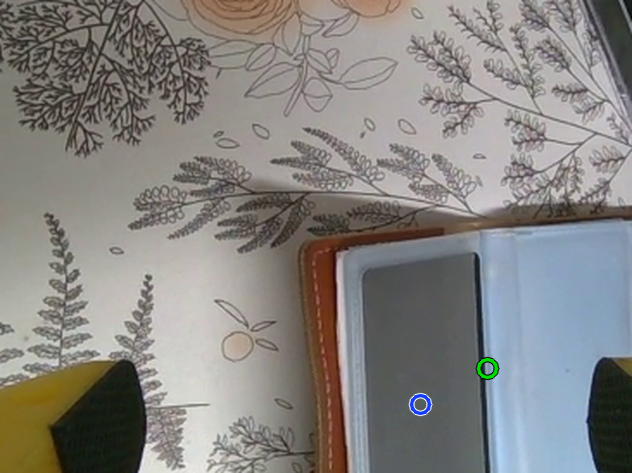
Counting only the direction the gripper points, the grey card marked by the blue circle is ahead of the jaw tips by 6.4 centimetres.
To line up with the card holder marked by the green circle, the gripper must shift right.
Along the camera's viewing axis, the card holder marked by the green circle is 20.3 centimetres out.
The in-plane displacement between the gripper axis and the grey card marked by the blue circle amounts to 1.6 centimetres to the right and 7.2 centimetres down.
